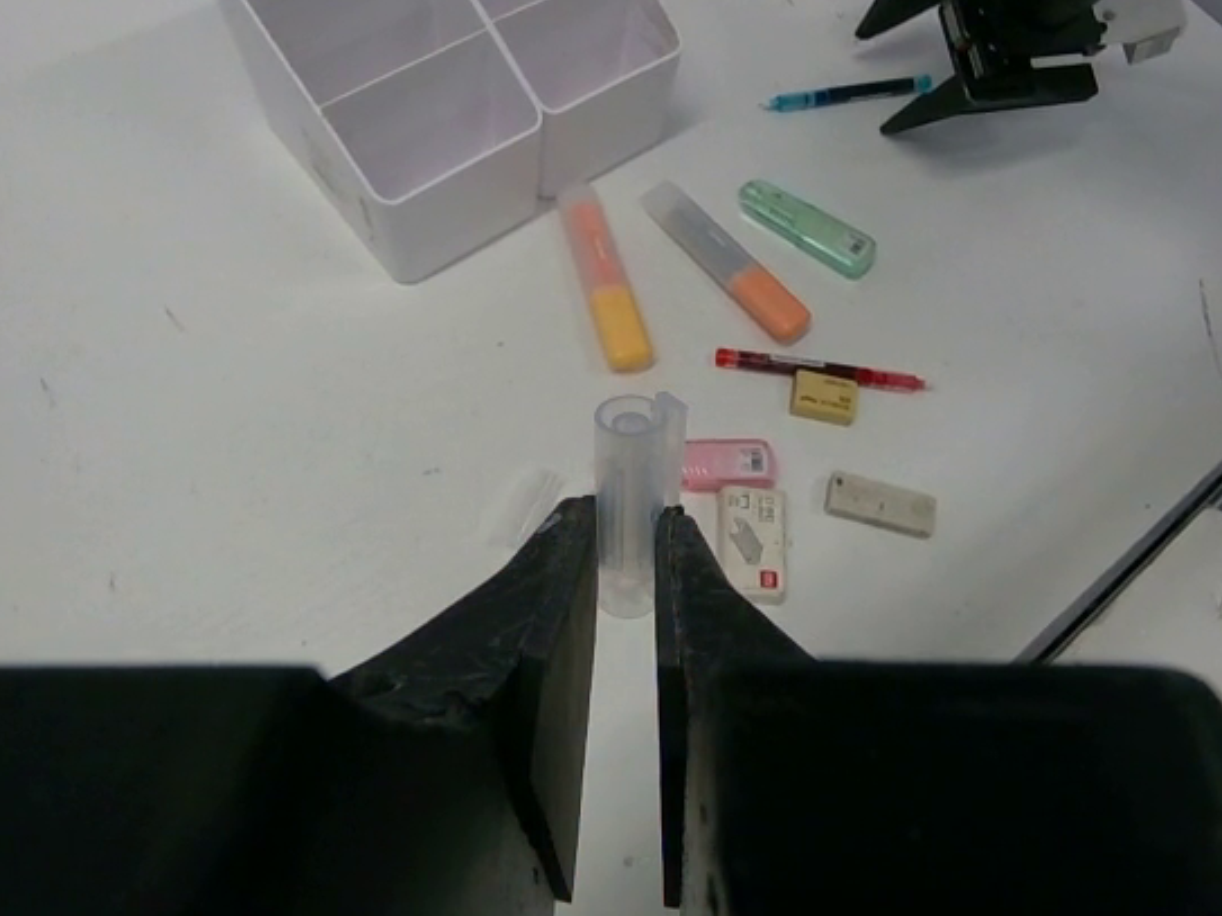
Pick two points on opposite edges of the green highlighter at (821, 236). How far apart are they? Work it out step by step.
Actual size: about 8.5 cm
Opposite edges: (741, 193), (871, 264)
Size in pixels = sqrt((871 - 741)^2 + (264 - 193)^2) = 148 px
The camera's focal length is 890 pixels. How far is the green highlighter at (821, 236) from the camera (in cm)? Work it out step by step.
Distance from the camera = focal length * actual size / size in pixels = 890 * 8.5 / 148 = 51.1 cm
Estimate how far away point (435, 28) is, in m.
0.460
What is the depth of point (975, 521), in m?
0.454
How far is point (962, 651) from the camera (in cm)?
42.4
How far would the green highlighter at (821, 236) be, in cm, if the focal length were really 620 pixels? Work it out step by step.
Distance from the camera = focal length * actual size / size in pixels = 620 * 8.5 / 148 = 35.6 cm
